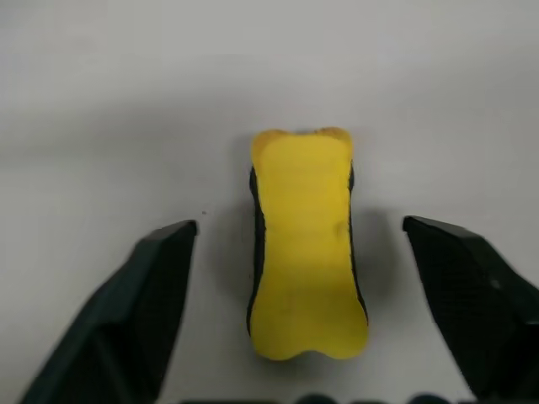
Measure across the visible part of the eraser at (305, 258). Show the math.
Physical span ≈ 6.9 cm
Opposite edges: (302, 133), (308, 351)
Span in the image = √((308 - 302)² + (351 - 133)²) = 218 px
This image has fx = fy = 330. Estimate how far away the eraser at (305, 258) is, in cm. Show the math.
Depth = focal length × physical span / span in the image = 330 × 6.9 / 218 = 10.4 cm
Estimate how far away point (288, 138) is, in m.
0.110
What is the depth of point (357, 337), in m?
0.099
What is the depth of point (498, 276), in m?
0.067
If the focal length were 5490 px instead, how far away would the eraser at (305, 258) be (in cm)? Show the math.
Depth = focal length × physical span / span in the image = 5490 × 6.9 / 218 = 173.8 cm
